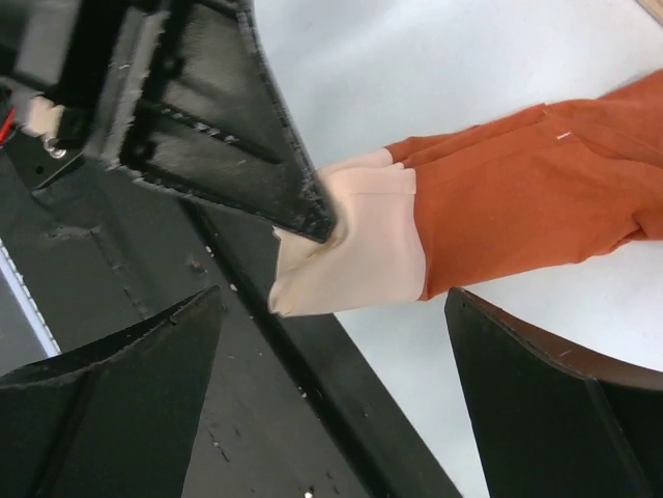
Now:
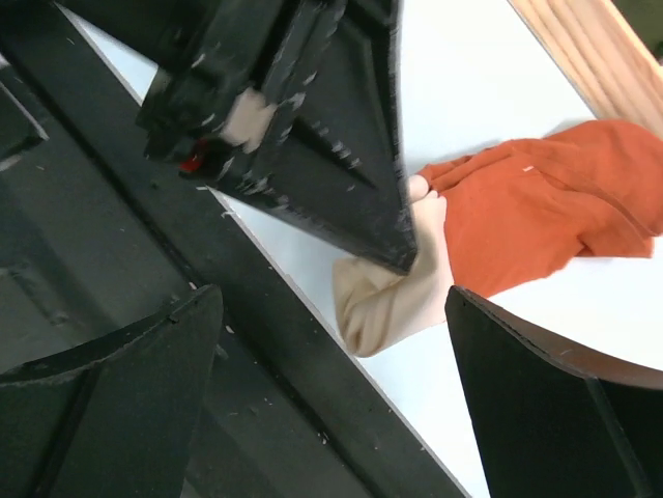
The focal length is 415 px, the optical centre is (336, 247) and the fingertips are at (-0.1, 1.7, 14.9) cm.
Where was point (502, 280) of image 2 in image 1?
[506, 263]
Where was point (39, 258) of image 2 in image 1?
[109, 223]
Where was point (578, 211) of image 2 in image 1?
[624, 183]
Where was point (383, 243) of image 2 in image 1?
[286, 211]
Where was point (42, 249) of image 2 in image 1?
[111, 217]
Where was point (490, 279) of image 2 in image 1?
[487, 261]
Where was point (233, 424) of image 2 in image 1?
[230, 367]
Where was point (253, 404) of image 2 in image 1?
[246, 352]
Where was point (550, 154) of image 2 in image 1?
[599, 116]
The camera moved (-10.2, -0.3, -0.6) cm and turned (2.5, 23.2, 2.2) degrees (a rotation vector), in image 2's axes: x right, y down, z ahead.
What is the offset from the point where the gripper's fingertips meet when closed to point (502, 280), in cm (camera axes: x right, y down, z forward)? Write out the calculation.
In image 1: (506, 263)
Lens distortion: small
Corrected for the turn = (506, 263) rotated by (-2.5, -23.2, -2.2) degrees = (330, 277)
Disparity in x = 330 - 502 = -172 px
Pixels from centre = 330 - 336 = -6 px
Depth = (focal length · move right - pixels from centre · move ahead) / disparity = (415 · (-10.2) - (-6) · (-0.6)) / (-172) = (-4233 - 3.6) / (-172) = -4236.6 / (-172) = 24.6 cm
Right of the camera = (x - centre x) · depth / focal length = (502 - 336) · 24.6 / 415 = 9.8 cm
Down from the camera = (y - centre y) · depth / focal length = (280 - 247) · 24.6 / 415 = 2.0 cm
Offset = (right, down, depth) - fingertips = (9.8, 2.0, 24.6) - (-0.1, 1.7, 14.9) = (9.9, 0.3, 9.7) cm
Between the fingers? no
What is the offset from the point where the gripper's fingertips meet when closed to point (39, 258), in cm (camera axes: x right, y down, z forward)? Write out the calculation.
In image 1: (109, 223)
Lens distortion: small
Corrected for the turn = (109, 223) rotated by (-2.5, -23.2, -2.2) degrees = (-193, 252)
Disparity in x = -193 - 39 = -232 px
Pixels from centre = -193 - 336 = -529 px
Depth = (focal length · move right - pixels from centre · move ahead) / disparity = (415 · (-10.2) - (-529) · (-0.6)) / (-232) = (-4233 - 317.4) / (-232) = -4550.4 / (-232) = 19.6 cm
Right of the camera ≈ -14.2 cm
Down from the camera ≈ 0.6 cm
Offset = (right, down, depth) - fingertips = (-14.2, 0.6, 19.6) - (-0.1, 1.7, 14.9) = (-14.1, -1.1, 4.7) cm
Between the fingers? no
